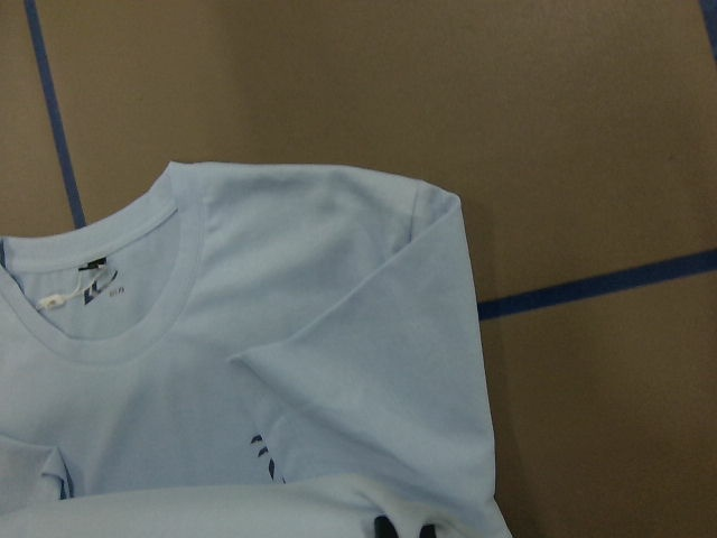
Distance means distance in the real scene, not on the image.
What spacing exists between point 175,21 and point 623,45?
0.267 m

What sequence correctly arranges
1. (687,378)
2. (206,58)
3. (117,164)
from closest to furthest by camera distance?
(687,378) < (206,58) < (117,164)

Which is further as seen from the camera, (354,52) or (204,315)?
(204,315)

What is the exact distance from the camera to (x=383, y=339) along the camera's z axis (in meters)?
0.295

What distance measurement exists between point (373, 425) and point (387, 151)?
0.516ft

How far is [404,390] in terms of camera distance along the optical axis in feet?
0.961

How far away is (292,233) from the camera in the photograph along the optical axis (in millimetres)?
311

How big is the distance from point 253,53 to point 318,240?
123mm

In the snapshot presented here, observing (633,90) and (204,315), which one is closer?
(633,90)

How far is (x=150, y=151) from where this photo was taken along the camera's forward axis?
344 mm

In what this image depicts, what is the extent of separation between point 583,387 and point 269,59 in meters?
0.258

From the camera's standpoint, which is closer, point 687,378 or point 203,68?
point 687,378

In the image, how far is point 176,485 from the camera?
1.125 feet

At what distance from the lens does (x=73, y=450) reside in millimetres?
368

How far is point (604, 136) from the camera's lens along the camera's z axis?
0.856ft

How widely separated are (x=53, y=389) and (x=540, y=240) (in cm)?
34.6

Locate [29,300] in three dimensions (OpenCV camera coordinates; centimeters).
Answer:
(-24.1, 2.5, 37.8)

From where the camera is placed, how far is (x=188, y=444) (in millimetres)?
339

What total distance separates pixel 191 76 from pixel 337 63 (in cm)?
10.1

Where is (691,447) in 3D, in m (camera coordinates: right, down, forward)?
(0.163, 0.089, 0.253)

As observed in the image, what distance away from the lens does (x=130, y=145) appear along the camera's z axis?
13.72 inches

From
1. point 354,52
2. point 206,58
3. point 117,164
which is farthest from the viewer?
point 117,164

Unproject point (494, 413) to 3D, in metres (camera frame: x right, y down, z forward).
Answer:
(0.073, 0.079, 0.281)
